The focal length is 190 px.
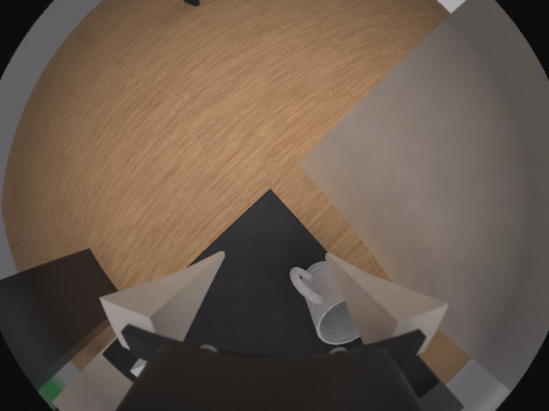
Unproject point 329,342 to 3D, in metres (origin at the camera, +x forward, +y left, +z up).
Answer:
(0.162, -0.061, -0.150)

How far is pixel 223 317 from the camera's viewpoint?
26.7 cm

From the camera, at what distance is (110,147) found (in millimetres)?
849

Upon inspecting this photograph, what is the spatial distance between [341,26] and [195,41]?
101.2cm

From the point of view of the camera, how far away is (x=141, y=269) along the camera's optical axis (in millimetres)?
904

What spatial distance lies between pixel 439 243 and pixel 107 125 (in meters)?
1.707

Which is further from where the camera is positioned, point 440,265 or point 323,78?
point 323,78

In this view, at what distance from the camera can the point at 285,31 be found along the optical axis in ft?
2.722

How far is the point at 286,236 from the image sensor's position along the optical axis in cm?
26.1

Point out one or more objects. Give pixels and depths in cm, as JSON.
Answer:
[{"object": "mug", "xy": [327, 287], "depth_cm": 19.2}]

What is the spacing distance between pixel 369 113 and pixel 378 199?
0.261 meters

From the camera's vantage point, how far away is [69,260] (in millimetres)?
649

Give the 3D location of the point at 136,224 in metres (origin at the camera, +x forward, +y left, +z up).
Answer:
(0.886, 0.802, -0.112)

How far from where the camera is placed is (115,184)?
86.6 cm

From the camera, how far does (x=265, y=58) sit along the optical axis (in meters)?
0.844

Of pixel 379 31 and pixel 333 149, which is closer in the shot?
pixel 333 149

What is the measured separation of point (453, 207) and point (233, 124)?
92.2 centimetres
